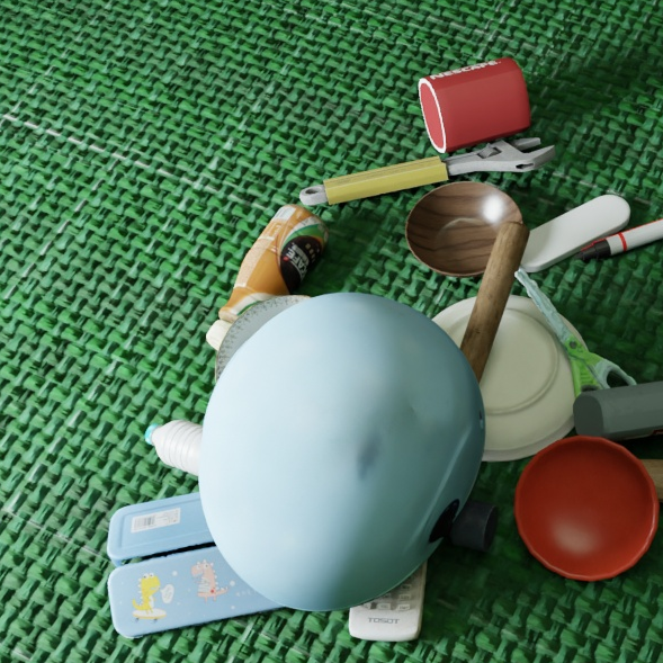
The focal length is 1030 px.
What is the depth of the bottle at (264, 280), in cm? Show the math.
Edges: (313, 213), (215, 349)
Physical size across the line of sight ≈ 16.7 cm
Size in pixels = sqrt((313 - 215)^2 + (349 - 213)^2) = 168 px
Depth = focal length * physical size / size in pixels = 1030 * 16.7 / 168 = 102.4 cm
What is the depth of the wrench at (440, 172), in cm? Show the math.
Edges: (300, 192), (554, 148)
Physical size across the line of sight ≈ 27.4 cm
Size in pixels = sqrt((554 - 300)^2 + (192 - 148)^2) = 258 px
Depth = focal length * physical size / size in pixels = 1030 * 27.4 / 258 = 109.4 cm
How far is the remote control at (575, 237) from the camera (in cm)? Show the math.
Edges: (520, 265), (630, 207)
Physical size across the line of sight ≈ 12.7 cm
Size in pixels = sqrt((630 - 520)^2 + (265 - 207)^2) = 124 px
Depth = focal length * physical size / size in pixels = 1030 * 12.7 / 124 = 105.5 cm
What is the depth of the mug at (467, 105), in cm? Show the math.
Edges: (423, 118), (527, 91)
Physical size across the line of sight ≈ 11.6 cm
Size in pixels = sqrt((527 - 423)^2 + (118 - 91)^2) = 107 px
Depth = focal length * physical size / size in pixels = 1030 * 11.6 / 107 = 111.7 cm
